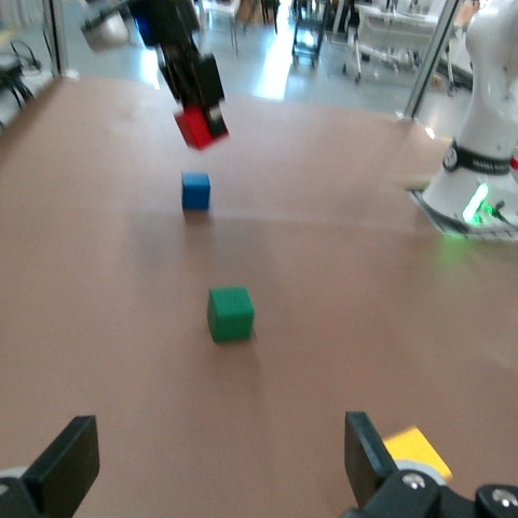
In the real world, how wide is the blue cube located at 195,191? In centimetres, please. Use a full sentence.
The blue cube located at 195,191 is roughly 5.1 centimetres across.
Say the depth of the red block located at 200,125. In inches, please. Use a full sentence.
The red block located at 200,125 sits 22.0 inches from the camera.
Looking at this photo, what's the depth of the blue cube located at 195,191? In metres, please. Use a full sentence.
In this image, the depth of the blue cube located at 195,191 is roughly 0.763 metres.
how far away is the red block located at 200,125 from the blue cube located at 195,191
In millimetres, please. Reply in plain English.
Straight-line distance, the blue cube located at 195,191 to the red block located at 200,125: 213 millimetres.
